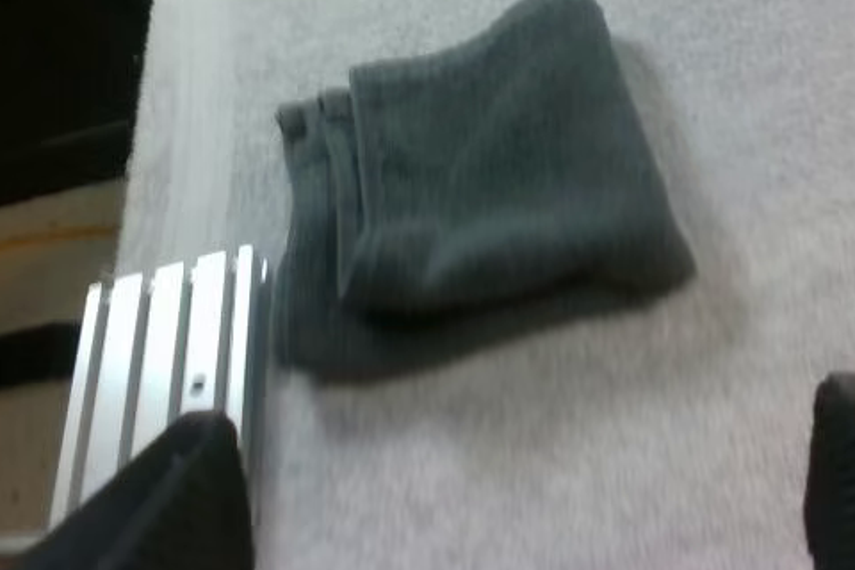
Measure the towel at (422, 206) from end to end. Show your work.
Actual size ≈ 14.8 cm
Edge pixels: (283, 258), (639, 127)
Apparent size = √((639 − 283)² + (258 − 127)²) = 379 px
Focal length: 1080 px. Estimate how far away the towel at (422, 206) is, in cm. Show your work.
Depth = focal length × actual size / apparent size = 1080 × 14.8 / 379 = 42.2 cm
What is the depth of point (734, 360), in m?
0.36
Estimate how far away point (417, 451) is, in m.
0.38
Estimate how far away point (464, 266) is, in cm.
38.4
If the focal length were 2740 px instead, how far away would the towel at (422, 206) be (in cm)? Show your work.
Depth = focal length × actual size / apparent size = 2740 × 14.8 / 379 = 107.0 cm
